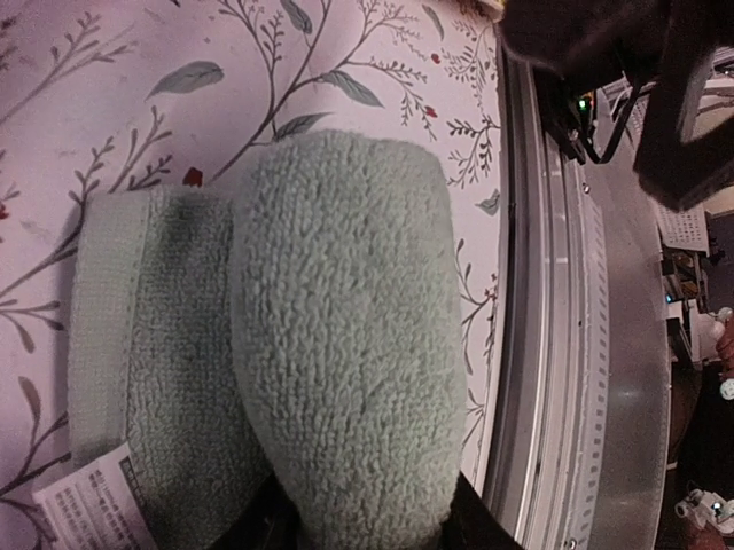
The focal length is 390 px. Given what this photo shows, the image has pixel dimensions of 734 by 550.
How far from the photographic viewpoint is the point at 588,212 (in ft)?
0.95

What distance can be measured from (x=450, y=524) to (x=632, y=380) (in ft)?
1.20

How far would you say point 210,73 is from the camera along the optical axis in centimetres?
10.7

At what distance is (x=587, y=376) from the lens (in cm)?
23.5

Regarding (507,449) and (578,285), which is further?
(578,285)

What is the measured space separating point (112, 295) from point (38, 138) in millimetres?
47

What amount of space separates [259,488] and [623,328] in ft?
1.18

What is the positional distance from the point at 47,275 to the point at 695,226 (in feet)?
2.97

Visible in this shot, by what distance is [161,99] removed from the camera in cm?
9.6

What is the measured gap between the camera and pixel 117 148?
0.09 m

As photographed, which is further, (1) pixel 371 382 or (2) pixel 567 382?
(2) pixel 567 382

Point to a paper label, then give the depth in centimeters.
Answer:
(86, 504), 6.2 centimeters

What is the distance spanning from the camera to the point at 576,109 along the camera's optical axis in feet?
0.98

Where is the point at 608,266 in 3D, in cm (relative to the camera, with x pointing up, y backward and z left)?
(0.3, -30.5, -22.0)

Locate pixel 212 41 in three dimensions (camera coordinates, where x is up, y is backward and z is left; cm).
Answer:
(7.6, -10.9, 5.0)

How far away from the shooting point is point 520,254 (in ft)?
0.73

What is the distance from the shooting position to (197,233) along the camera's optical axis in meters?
0.09

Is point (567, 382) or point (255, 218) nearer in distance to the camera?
point (255, 218)
